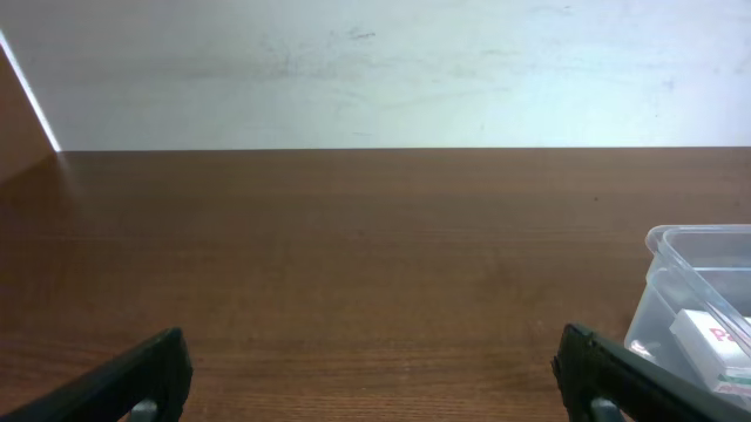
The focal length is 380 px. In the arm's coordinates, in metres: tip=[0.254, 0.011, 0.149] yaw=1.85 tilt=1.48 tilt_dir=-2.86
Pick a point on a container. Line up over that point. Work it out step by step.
Container: pixel (678, 288)
Where the gripper would land: below the picture
Gap right in the picture: about 0.179 m
Gap up in the picture: about 0.104 m
Picture right, in the arm's axes = (cos(yaw), sin(yaw)) = (cos(1.85), sin(1.85)) = (-0.276, 0.961)
Picture up, in the arm's axes = (-sin(yaw), cos(yaw)) = (-0.961, -0.276)
Move = gap right * picture right + gap up * picture up = 0.179 * (-0.276, 0.961) + 0.104 * (-0.961, -0.276) = (-0.149, 0.143) m
Goal = tip + move = (0.254, 0.011) + (-0.149, 0.143) = (0.105, 0.154) m
Length of the move = sqrt((-0.149)^2 + 0.143^2) = 0.207 m
Lined up already (within 0.02 m)? 0.207 >= 0.02, so no
